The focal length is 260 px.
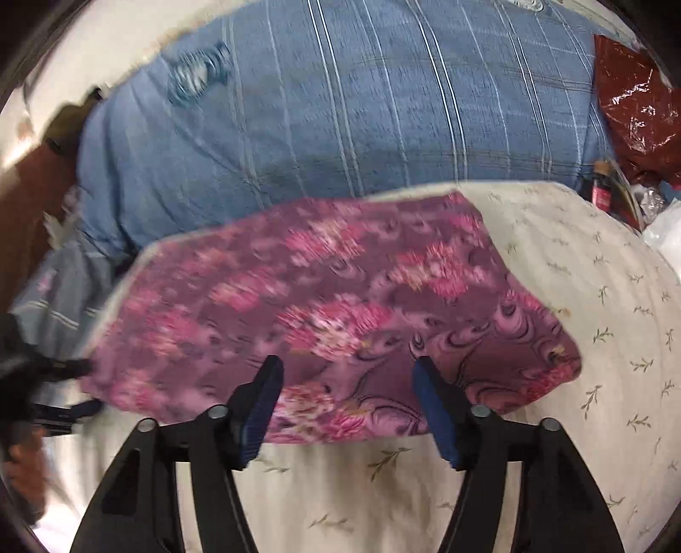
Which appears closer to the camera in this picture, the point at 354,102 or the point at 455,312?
the point at 455,312

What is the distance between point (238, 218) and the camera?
400 mm

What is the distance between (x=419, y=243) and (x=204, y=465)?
0.195 m

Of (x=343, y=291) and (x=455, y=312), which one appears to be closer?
(x=455, y=312)

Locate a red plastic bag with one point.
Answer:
[634, 98]

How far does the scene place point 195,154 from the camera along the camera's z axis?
13.57 inches

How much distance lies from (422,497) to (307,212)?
264 millimetres

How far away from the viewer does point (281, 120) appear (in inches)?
12.35

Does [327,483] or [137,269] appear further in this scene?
[137,269]

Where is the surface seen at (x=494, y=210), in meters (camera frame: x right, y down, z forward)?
(0.175, -0.093, 0.261)

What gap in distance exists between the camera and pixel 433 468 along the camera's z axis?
0.110 m

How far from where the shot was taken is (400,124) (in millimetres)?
294

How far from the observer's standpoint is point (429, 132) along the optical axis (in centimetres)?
29.2

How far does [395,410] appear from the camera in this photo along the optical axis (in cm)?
12.3

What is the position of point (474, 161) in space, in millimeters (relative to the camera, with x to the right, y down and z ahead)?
(179, -178, 297)

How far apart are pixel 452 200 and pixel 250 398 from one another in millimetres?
262

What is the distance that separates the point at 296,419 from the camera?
0.435ft

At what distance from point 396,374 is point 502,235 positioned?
0.617ft
